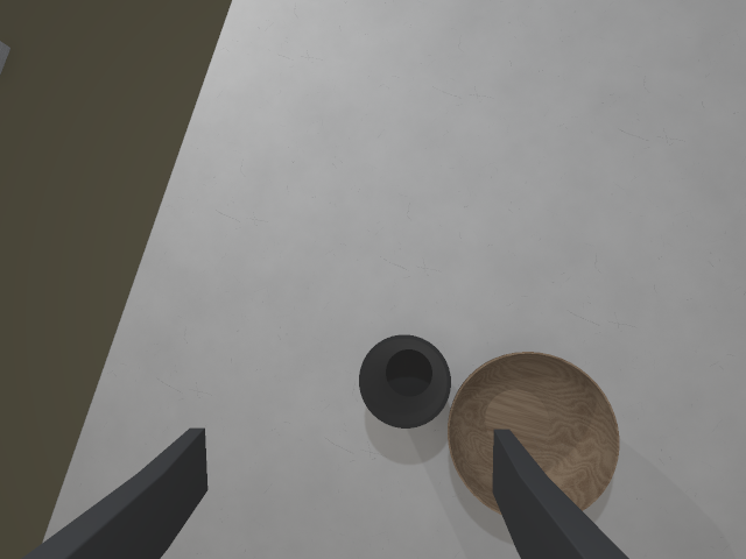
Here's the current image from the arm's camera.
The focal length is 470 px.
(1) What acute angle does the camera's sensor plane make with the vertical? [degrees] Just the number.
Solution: 80
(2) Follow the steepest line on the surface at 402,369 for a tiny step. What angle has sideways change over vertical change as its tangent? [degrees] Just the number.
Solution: 90
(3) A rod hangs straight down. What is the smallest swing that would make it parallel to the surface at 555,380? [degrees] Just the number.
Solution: 37
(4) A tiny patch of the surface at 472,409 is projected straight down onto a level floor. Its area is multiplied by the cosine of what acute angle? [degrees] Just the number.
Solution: 47
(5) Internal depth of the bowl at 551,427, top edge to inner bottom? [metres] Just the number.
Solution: 0.060
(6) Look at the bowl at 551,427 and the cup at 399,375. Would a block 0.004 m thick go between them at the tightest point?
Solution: yep
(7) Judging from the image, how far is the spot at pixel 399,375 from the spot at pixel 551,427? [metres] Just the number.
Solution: 0.141
